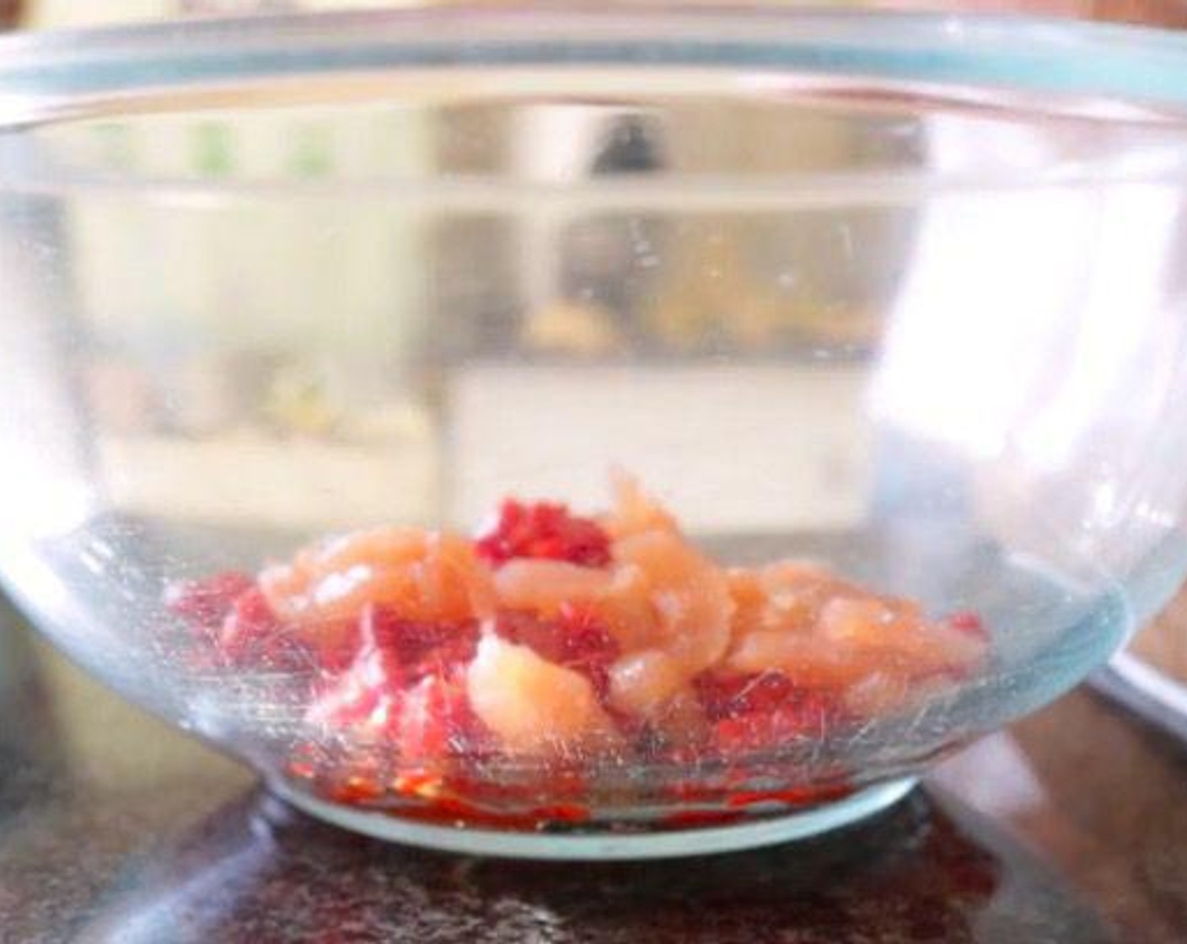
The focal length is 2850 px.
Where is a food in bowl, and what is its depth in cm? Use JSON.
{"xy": [565, 659], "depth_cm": 41.7}
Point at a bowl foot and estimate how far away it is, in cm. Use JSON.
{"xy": [608, 839], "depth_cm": 42.7}
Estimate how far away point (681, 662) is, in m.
0.418
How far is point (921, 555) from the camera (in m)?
0.464
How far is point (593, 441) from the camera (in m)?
0.444
